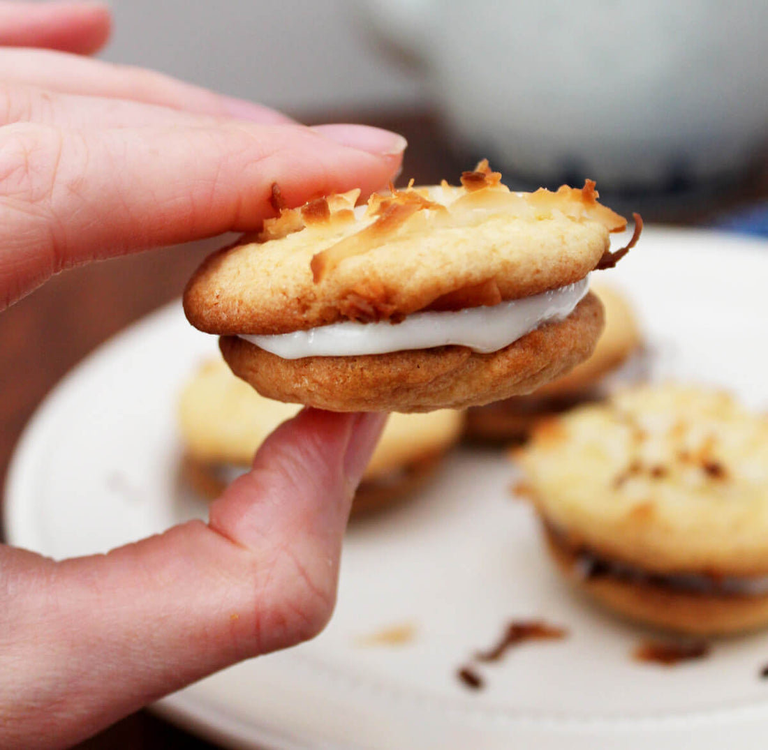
Question: Is the blurred cookie sandwich on plate at pixel <254, 417> more in the foreground than the golden brown bottom cookie at pixel <419, 370>?
Answer: no

Question: Judging from the image, how far is the blurred cookie sandwich on plate at pixel <254, 417> from the golden brown bottom cookie at pixel <419, 370> in meters?
Answer: 0.123 m

Question: Is the stacked cookie at pixel <412, 295> less than 0.07 m out from the lens?
Answer: no

Question: What's the z-distance of the golden brown top cookie at pixel <402, 255> from the camera in meters?
Answer: 0.153 m

Question: Roughly how much farther back than the spot at pixel <2, 620> is the spot at pixel <743, 105> in meters?
Answer: 0.229 m

